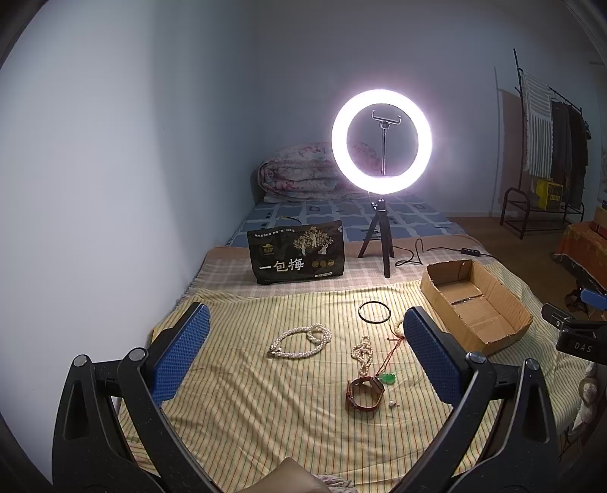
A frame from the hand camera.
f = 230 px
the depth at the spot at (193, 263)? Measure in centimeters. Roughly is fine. 64 centimeters
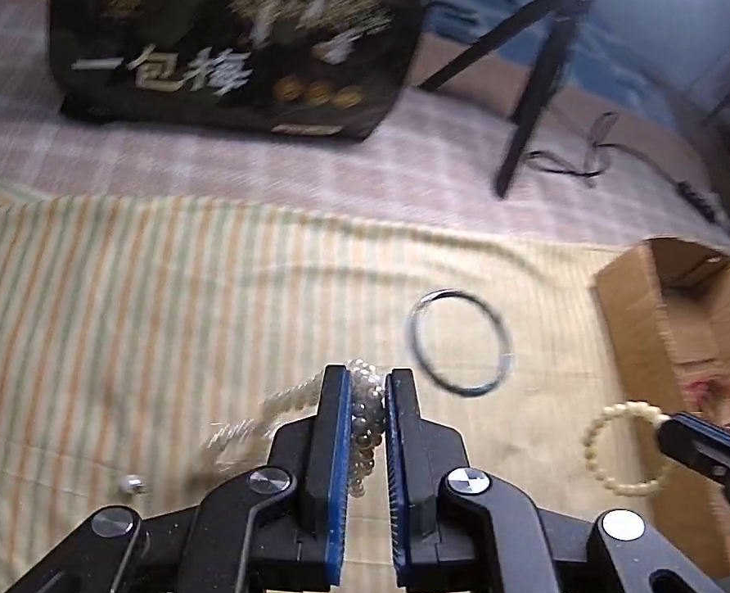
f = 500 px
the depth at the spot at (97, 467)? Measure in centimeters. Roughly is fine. 20 centimeters
